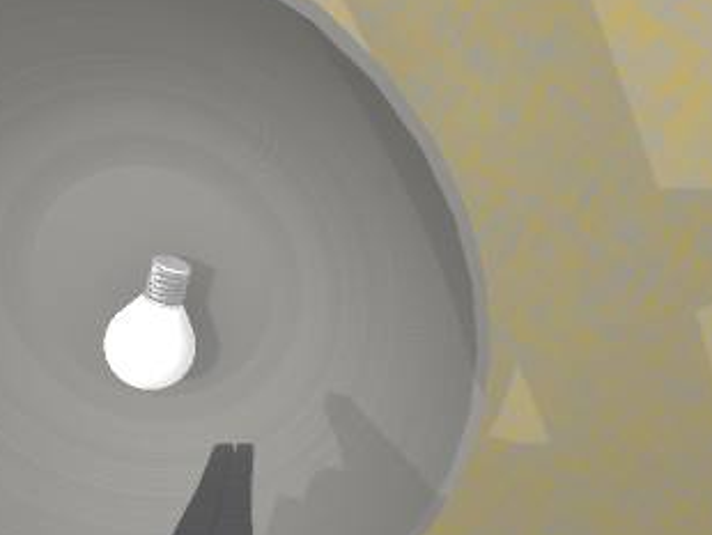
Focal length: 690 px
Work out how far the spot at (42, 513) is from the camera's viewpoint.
Roughly 8.2 inches

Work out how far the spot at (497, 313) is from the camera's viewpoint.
Roughly 9.0 inches

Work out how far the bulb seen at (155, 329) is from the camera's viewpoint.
Roughly 7.8 inches

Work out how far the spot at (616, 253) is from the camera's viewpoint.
Roughly 8.8 inches

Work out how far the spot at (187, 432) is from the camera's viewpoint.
Roughly 9.0 inches

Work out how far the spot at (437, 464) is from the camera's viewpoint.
Roughly 6.8 inches

